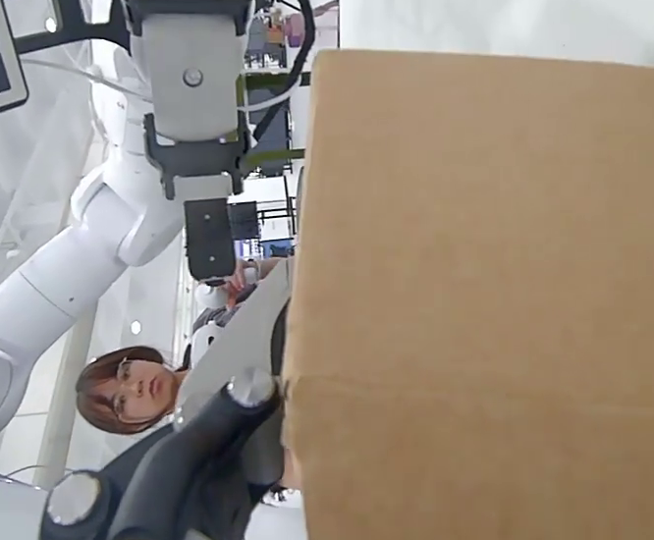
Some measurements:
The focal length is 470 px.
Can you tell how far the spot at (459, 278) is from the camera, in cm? 6.4
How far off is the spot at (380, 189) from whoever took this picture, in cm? 7.3
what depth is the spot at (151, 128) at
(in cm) 20.5
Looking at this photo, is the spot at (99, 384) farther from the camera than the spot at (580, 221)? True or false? True
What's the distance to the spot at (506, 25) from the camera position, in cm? 16.7
